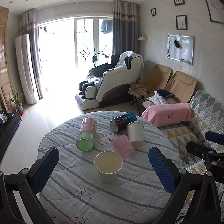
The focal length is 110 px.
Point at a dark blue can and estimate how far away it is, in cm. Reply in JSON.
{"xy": [123, 121], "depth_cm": 44.2}
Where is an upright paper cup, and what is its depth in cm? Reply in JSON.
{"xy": [108, 166], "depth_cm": 26.7}
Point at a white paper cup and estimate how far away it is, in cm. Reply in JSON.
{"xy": [135, 133], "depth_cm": 38.8}
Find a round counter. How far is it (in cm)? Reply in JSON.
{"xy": [87, 194], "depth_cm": 24.6}
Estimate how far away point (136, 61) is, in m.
1.759
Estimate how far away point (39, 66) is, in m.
2.160
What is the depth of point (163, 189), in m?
0.236
